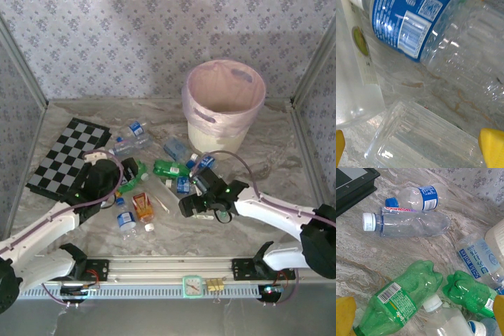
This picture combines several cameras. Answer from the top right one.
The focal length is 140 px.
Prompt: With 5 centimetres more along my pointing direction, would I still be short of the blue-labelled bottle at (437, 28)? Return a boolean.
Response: False

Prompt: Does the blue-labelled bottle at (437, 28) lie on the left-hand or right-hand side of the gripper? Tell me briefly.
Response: Right.

